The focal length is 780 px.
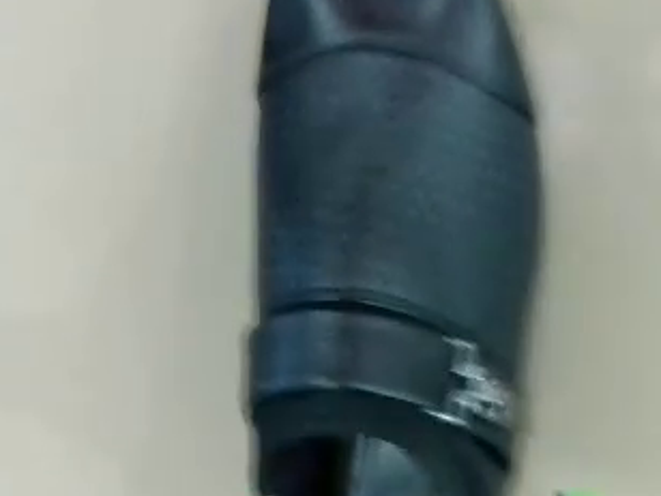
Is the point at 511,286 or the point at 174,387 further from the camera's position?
the point at 174,387

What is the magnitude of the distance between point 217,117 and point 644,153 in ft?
0.497

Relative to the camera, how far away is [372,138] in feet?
0.720

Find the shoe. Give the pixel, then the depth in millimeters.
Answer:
[391, 278], 210 millimeters

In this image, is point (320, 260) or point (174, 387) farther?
point (174, 387)

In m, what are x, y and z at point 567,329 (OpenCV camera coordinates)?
(0.085, 0.029, 0.269)

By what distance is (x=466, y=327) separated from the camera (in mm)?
212

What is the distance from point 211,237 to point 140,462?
0.352ft

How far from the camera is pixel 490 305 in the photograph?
0.219m

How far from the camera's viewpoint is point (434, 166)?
0.723 ft

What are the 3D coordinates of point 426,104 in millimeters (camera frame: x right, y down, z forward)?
(27, -42, 222)

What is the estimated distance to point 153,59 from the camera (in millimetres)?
281

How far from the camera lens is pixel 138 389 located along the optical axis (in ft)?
1.028

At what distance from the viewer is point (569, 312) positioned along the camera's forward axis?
26.7cm

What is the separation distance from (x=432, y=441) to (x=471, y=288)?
0.046 m

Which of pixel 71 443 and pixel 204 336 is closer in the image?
pixel 204 336

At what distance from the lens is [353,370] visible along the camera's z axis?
19.7cm

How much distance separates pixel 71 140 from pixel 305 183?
12.3cm
